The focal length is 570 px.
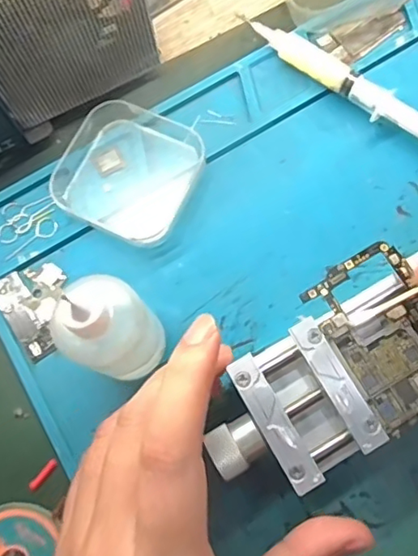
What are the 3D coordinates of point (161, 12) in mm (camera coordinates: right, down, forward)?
(-27, -151, 320)

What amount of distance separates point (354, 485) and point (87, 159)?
0.651ft

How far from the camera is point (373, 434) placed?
8.71 inches

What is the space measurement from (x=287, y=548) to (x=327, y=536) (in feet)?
0.050

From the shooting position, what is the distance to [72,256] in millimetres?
282

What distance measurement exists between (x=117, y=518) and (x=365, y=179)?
7.56 inches

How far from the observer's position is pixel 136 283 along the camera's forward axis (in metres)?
0.277

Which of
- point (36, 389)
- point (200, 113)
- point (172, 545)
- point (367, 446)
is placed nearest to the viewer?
point (172, 545)

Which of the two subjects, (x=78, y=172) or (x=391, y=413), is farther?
(x=78, y=172)

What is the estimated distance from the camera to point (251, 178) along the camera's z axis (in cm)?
28.5

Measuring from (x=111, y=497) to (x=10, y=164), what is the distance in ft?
0.603

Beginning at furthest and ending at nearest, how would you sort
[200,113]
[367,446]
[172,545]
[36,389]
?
1. [200,113]
2. [36,389]
3. [367,446]
4. [172,545]

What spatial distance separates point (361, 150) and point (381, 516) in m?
0.171

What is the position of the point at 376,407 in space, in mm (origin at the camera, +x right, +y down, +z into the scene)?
(66, 51, 225)

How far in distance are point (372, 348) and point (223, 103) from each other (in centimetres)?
15.0

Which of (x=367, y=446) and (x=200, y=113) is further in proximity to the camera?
(x=200, y=113)

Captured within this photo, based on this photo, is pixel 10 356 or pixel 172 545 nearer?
pixel 172 545

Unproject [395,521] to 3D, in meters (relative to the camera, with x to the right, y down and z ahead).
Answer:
(0.078, 0.102, 0.241)

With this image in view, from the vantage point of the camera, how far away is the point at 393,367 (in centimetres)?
22.9

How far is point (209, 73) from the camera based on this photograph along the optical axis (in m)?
0.311

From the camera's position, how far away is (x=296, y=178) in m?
0.286

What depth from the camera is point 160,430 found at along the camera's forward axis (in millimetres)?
180

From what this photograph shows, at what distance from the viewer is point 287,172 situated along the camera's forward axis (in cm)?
28.7
